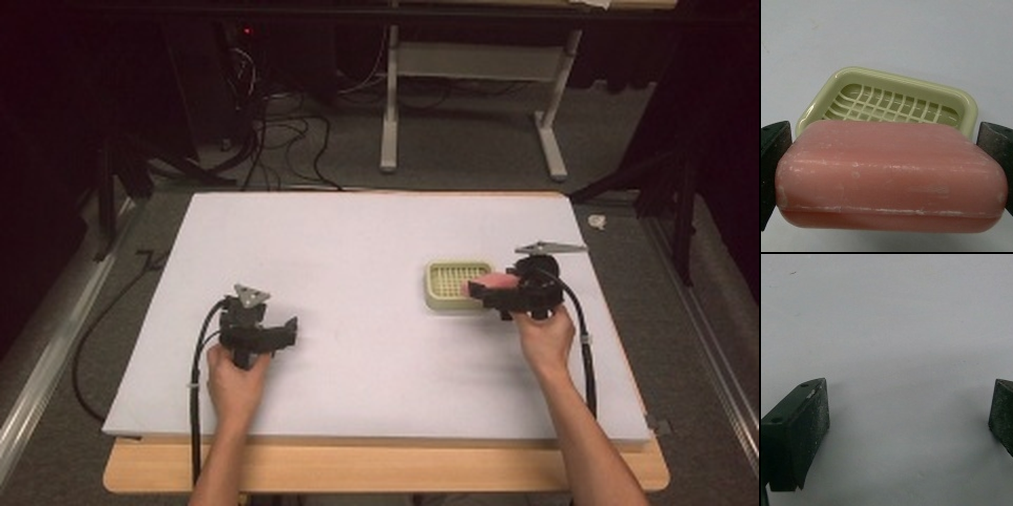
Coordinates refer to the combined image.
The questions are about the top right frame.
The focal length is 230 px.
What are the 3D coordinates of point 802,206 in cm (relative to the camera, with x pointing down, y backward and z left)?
(2.4, -6.7, 2.6)

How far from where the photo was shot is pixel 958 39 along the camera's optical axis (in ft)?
0.811

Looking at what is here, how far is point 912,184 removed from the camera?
0.069 meters

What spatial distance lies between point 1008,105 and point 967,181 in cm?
14.9

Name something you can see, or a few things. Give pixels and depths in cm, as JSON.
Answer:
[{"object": "soap dish", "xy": [889, 103], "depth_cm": 19.2}]

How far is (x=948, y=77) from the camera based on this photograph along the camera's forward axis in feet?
0.724

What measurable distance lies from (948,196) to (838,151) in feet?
0.119

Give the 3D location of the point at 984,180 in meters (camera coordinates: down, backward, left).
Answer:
(0.016, -0.072, -0.029)

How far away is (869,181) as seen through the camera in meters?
0.068

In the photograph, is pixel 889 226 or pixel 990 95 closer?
pixel 889 226

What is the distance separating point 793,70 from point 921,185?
0.239 meters

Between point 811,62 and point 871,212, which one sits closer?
point 871,212

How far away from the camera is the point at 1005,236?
0.146 m

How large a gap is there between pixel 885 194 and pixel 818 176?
21 mm

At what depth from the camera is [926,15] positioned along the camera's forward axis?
27.9cm

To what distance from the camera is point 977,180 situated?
0.236 ft

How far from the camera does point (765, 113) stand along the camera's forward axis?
0.226 m

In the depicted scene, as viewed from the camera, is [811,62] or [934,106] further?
[811,62]
